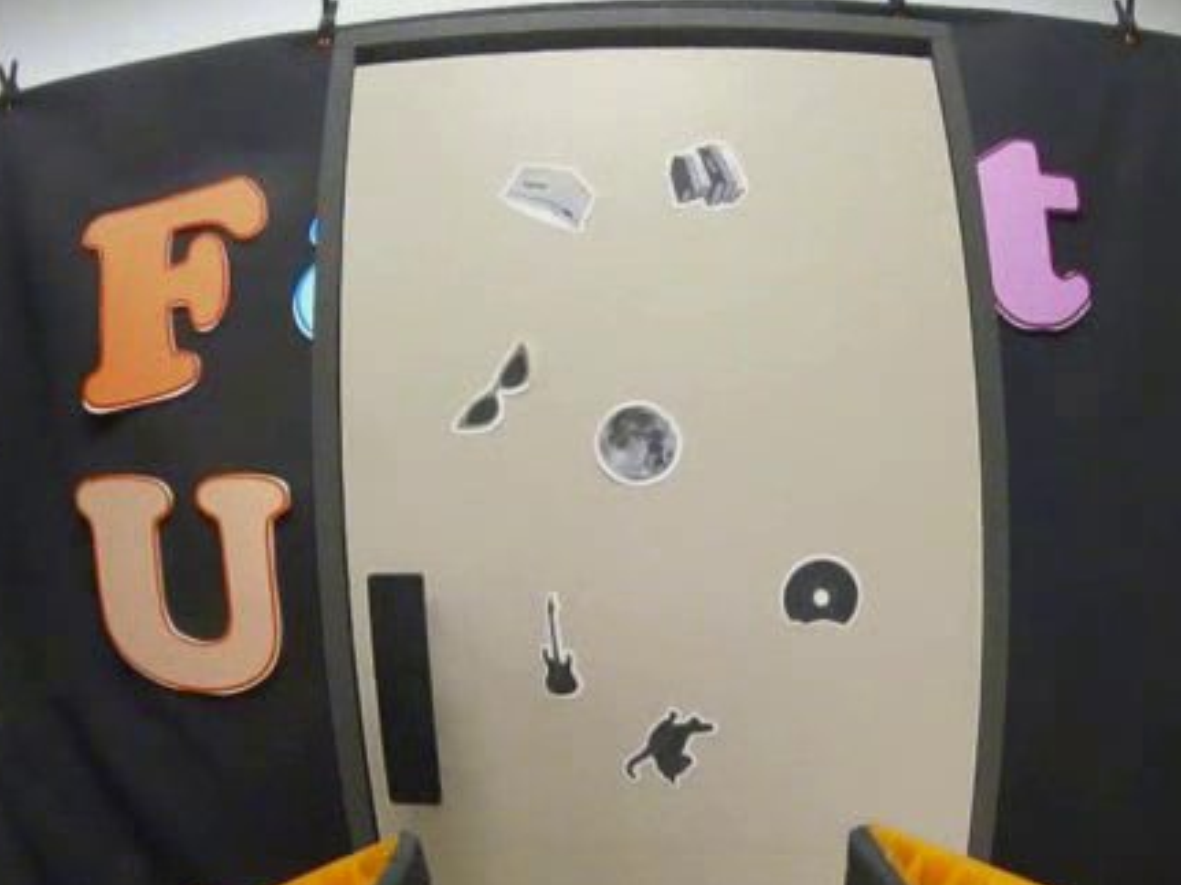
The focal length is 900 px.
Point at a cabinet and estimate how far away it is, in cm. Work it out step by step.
Location: (659, 549)
Endpoints: (347, 584), (1007, 546)
Size in the image = √((1007 − 347)² + (584 − 546)²) = 661 px
Physical size ≈ 35.8 cm
Distance from the camera = focal length × physical size / size in the image = 900 × 35.8 / 661 = 48.7 cm
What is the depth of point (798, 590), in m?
0.465
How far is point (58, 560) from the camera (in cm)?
96.3
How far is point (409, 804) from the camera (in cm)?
45.3
